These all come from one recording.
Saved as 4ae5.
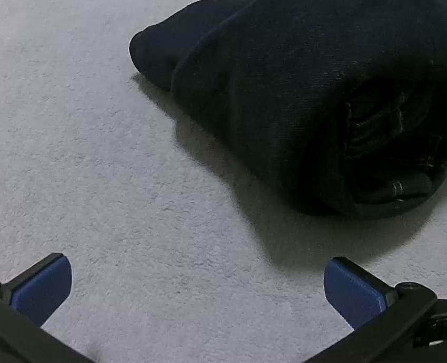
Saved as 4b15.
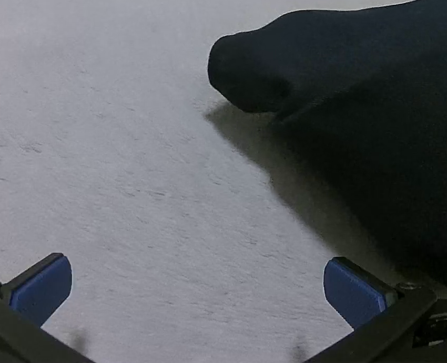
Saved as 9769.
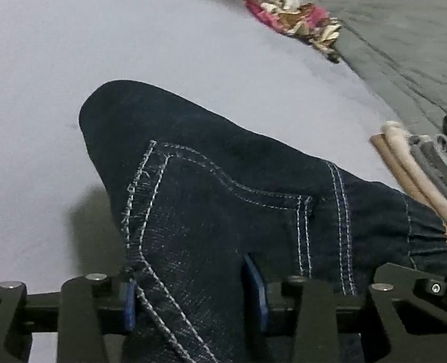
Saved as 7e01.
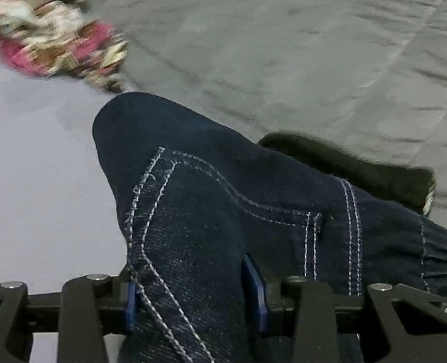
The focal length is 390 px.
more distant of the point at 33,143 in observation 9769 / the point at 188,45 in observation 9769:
point at 188,45 in observation 9769
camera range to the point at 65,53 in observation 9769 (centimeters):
37.0
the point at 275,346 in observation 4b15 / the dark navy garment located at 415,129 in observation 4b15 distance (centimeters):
13.0
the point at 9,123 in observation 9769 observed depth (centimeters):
26.8
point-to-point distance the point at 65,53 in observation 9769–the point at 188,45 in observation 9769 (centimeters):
22.4
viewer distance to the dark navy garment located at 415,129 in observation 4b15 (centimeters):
17.6
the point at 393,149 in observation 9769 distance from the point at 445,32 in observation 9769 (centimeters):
48.7
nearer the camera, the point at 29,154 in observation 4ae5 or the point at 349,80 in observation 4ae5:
point at 349,80 in observation 4ae5
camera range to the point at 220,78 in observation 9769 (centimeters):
52.4
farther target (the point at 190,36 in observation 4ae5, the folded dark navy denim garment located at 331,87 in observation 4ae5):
point at 190,36 in observation 4ae5
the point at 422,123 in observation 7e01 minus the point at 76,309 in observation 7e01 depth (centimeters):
54.9
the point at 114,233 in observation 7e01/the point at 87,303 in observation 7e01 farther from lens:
point at 114,233 in observation 7e01
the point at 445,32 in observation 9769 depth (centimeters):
86.8
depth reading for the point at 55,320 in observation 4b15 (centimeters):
17.5
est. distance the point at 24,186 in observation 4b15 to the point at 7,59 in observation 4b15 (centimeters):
15.0
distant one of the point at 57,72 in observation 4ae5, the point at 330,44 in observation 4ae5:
point at 57,72 in observation 4ae5
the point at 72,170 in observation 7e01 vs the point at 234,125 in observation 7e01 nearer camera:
point at 72,170 in observation 7e01
